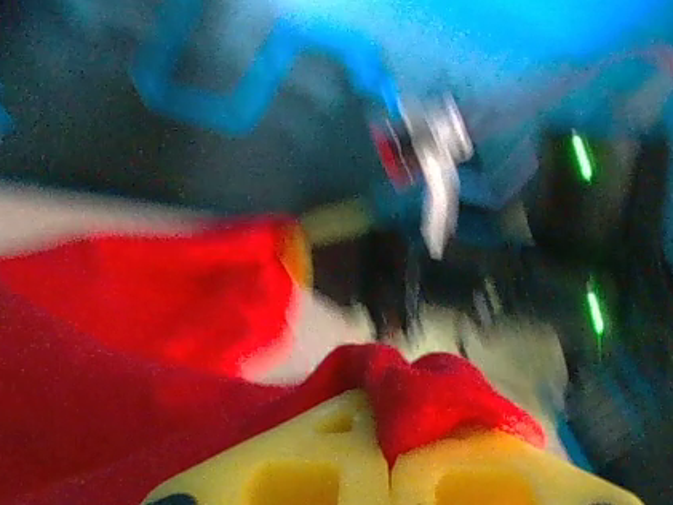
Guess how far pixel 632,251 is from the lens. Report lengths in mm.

312

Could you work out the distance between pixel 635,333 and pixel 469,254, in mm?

95

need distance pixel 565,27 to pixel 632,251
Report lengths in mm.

558

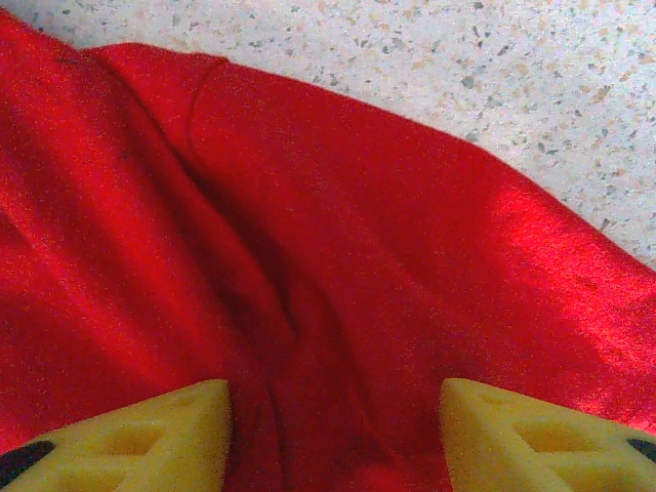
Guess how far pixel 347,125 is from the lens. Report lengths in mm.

122

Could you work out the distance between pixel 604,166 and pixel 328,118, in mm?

93

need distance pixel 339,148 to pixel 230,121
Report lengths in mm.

33

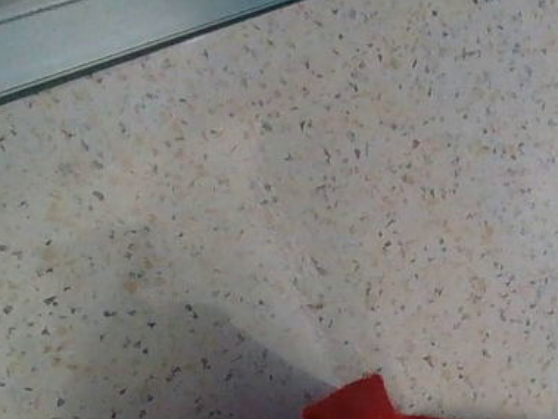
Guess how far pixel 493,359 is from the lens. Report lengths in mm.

217

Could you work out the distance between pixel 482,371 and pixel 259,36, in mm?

150

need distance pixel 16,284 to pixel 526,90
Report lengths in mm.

200

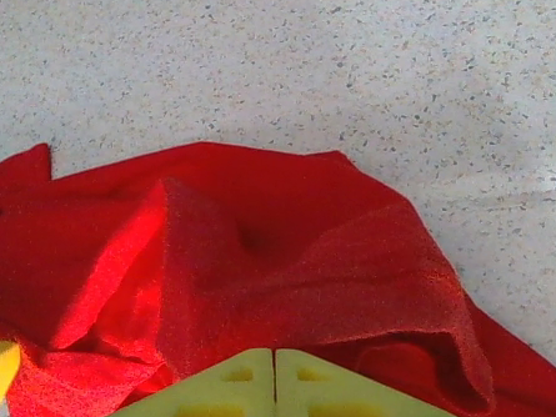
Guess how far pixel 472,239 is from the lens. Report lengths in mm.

271

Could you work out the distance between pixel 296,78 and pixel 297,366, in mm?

280

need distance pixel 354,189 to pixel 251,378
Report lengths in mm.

217

